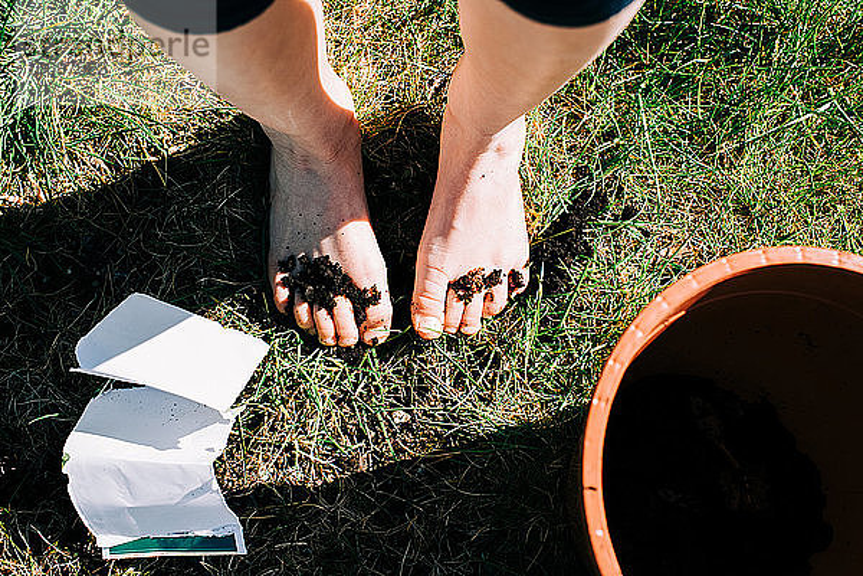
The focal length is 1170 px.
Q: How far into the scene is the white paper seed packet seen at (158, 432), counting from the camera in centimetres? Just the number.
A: 94.5
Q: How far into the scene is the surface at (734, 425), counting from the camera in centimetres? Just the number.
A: 96.1
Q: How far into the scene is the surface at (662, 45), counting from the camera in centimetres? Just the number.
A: 106.3
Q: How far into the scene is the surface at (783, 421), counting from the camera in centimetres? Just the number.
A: 96.9
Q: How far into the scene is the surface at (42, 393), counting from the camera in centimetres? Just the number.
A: 101.6
